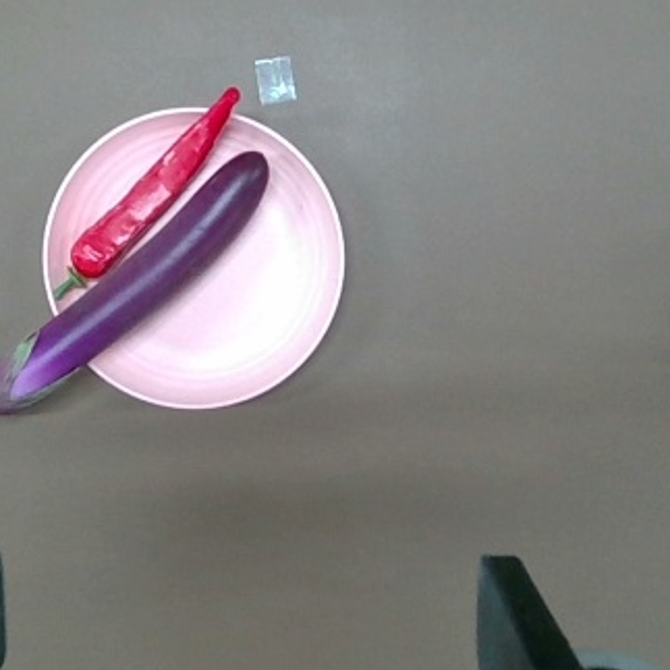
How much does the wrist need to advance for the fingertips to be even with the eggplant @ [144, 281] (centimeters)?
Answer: The eggplant @ [144, 281]: 33.5 centimeters.
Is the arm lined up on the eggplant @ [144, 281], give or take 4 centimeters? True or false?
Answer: false
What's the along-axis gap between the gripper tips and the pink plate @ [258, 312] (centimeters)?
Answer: Roughly 38.1 centimeters.
